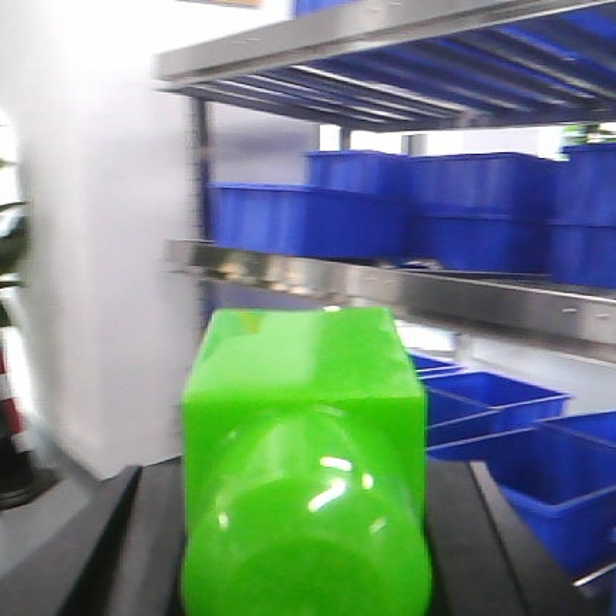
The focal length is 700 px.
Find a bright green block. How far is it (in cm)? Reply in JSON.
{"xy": [306, 575], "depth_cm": 7.9}
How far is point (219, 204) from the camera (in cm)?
191.5
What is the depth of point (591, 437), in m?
1.702
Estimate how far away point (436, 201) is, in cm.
198.9
